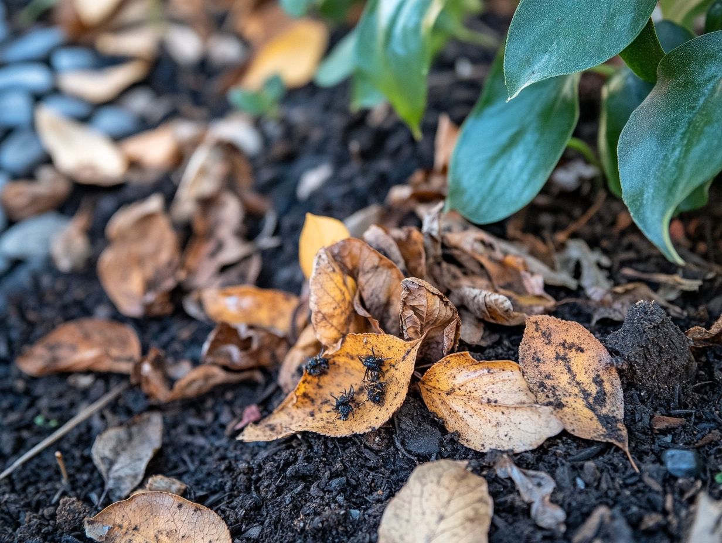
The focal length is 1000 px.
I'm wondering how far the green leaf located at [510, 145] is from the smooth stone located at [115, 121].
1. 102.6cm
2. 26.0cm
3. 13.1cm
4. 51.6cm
2
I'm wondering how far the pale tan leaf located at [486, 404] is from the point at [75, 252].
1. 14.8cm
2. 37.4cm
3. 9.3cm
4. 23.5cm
4
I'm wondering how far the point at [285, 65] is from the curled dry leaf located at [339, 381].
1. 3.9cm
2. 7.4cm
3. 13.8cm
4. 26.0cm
4
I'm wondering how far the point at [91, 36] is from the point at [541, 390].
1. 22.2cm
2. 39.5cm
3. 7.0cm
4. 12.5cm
2
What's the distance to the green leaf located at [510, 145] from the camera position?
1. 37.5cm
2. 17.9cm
1
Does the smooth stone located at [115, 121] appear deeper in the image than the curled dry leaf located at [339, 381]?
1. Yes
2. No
1
